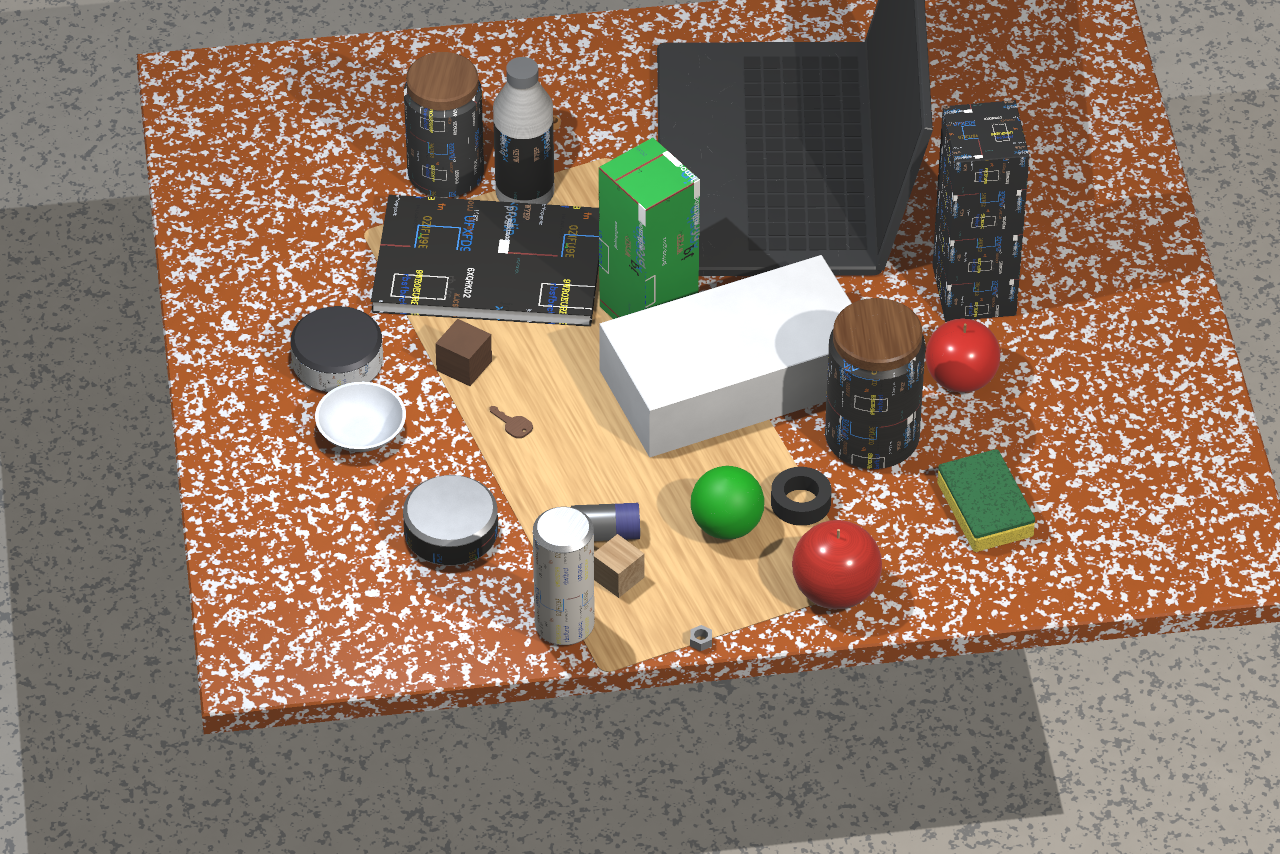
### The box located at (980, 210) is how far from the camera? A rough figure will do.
15 feet

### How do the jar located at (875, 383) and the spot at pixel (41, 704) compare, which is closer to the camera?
the jar located at (875, 383)

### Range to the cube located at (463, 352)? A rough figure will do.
15 feet

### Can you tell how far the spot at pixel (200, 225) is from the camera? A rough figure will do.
16 feet

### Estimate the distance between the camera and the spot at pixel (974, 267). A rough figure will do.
15 feet

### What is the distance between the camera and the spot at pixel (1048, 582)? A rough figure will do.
15 feet

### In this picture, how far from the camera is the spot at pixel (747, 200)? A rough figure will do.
16 feet

